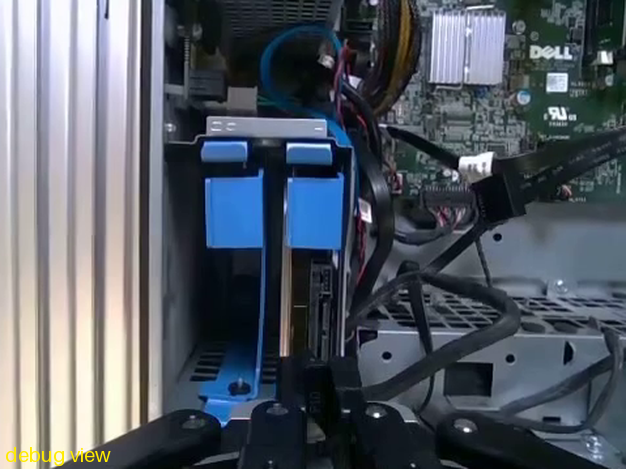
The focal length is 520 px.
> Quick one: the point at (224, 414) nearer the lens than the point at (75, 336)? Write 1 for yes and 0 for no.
1
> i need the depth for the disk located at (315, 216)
19.0 cm
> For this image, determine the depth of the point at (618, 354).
21.1 cm
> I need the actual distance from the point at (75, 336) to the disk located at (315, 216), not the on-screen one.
24.1 cm
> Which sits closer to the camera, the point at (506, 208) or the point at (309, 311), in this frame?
The point at (506, 208)
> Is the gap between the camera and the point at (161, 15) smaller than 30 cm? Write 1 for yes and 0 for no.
1
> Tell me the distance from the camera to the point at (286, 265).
19.9 cm
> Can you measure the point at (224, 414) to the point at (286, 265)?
6.5 cm
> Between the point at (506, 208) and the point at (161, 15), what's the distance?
12.6 cm
